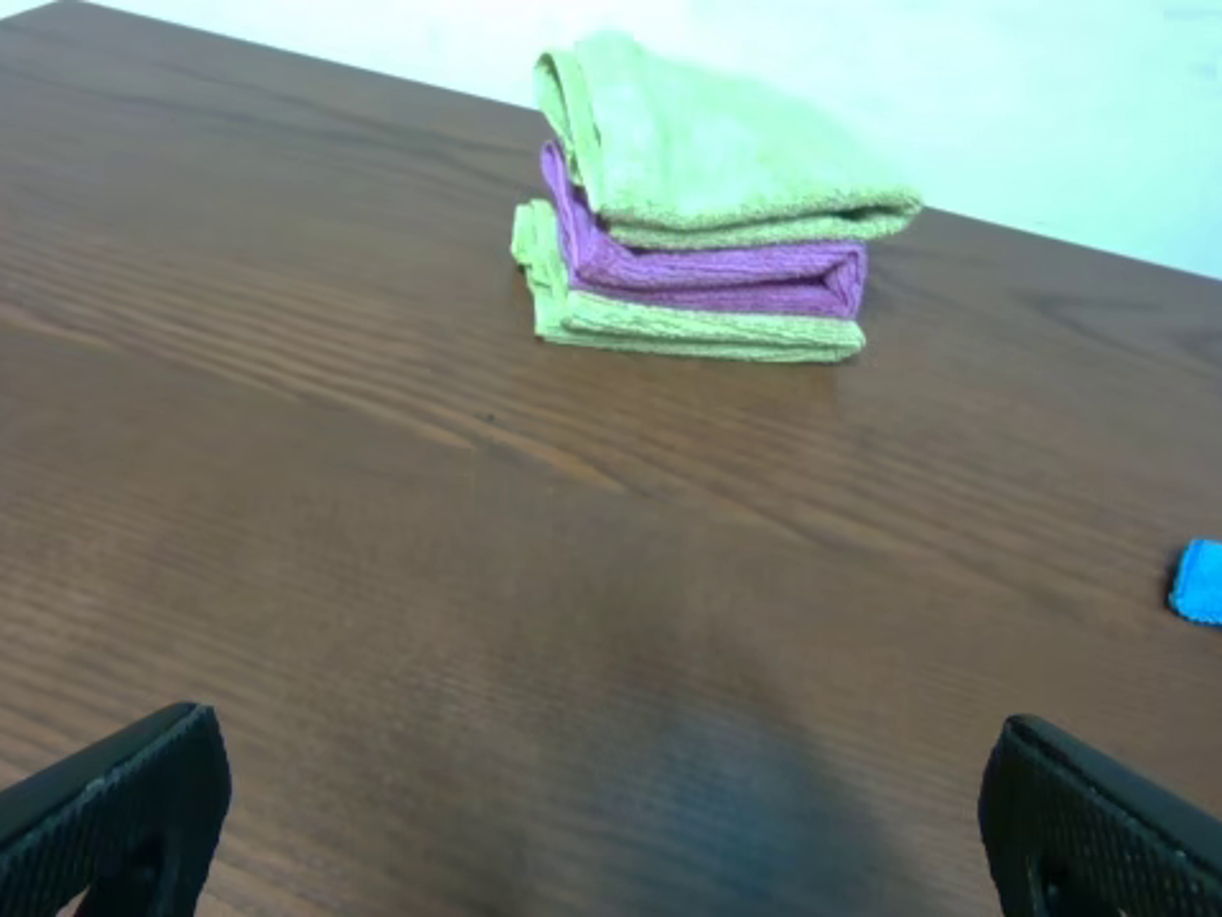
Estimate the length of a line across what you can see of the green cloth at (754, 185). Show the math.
Physical size ≈ 16.6 cm
Endpoints: (540, 109), (890, 234)
Size in the image = √((890 - 540)² + (234 - 109)²) = 372 px
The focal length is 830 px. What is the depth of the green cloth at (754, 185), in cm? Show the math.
Distance from the camera = focal length · physical size / size in the image = 830 · 16.6 / 372 = 37.0 cm
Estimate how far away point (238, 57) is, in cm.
58.4
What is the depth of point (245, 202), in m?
0.442
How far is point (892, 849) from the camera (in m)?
0.237
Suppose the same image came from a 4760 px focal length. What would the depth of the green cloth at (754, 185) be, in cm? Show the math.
Distance from the camera = focal length · physical size / size in the image = 4760 · 16.6 / 372 = 212.4 cm
